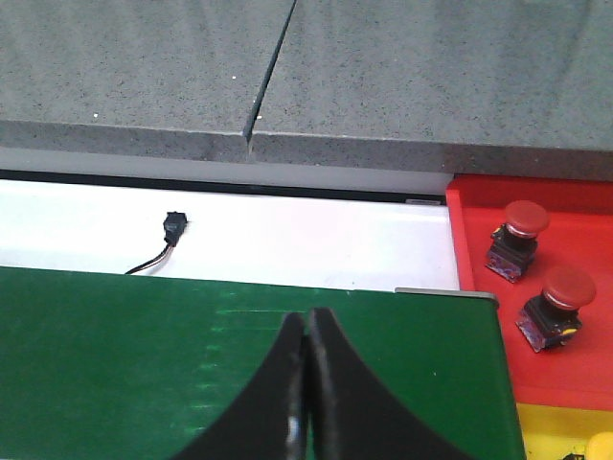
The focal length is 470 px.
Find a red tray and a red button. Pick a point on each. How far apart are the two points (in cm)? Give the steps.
Red tray: pixel (571, 376), depth ≈ 38.8 cm
Red button: pixel (569, 287), depth ≈ 35.7 cm
Offset across the image ≈ 7.9 cm
Depth offset = 38.8 - 35.7 = 3.1 cm
Total distance = √(offset across the image² + depth offset²) = √(7.9² + 3.1²) = 8.5 cm
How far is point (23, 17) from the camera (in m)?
0.716
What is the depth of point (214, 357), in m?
0.342
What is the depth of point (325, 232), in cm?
51.3
